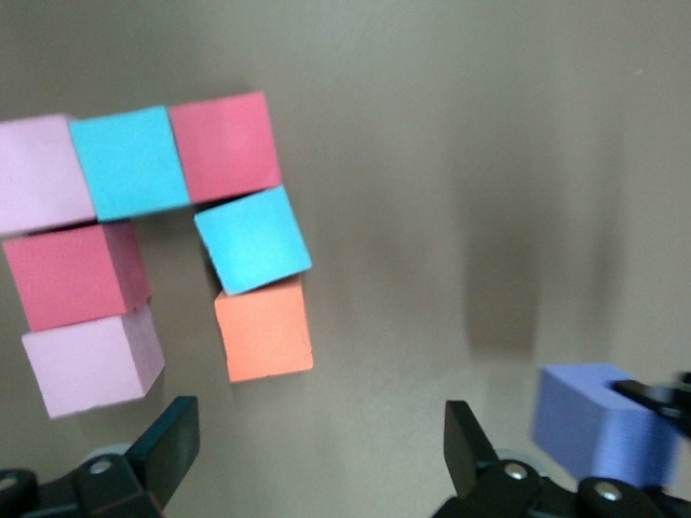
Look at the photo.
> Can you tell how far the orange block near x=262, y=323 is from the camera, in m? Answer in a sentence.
From the lens, the orange block near x=262, y=323 is about 0.282 m away.
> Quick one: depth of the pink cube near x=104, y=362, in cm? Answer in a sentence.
Looking through the camera, the pink cube near x=104, y=362 is about 27.5 cm away.
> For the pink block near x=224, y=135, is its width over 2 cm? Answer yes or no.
Yes
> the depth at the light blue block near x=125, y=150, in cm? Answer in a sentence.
Along the camera's viewing axis, the light blue block near x=125, y=150 is 25.5 cm out.
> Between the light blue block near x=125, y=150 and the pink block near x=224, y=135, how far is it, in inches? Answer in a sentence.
Between the pink block near x=224, y=135 and the light blue block near x=125, y=150, the distance is 2.4 in.
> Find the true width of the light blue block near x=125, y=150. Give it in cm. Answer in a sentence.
To grasp the light blue block near x=125, y=150, the gripper must open about 5.6 cm.
